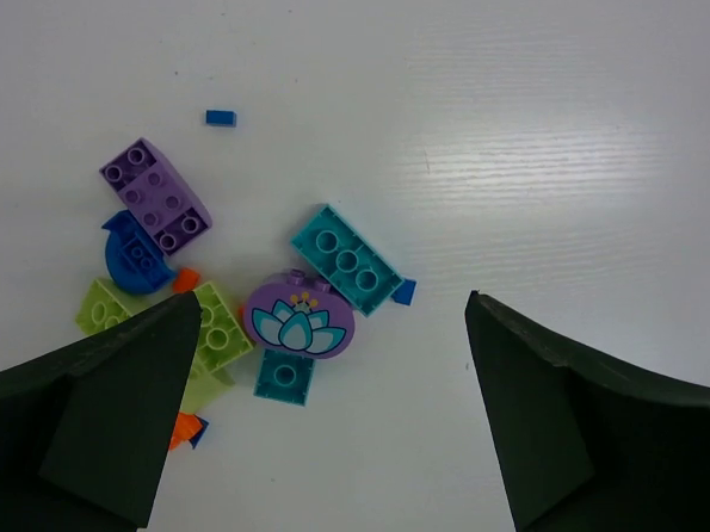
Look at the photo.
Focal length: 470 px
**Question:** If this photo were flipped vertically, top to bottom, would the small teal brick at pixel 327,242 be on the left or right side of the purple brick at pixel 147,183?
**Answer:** right

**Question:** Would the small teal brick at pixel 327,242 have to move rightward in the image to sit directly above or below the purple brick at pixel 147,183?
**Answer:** no

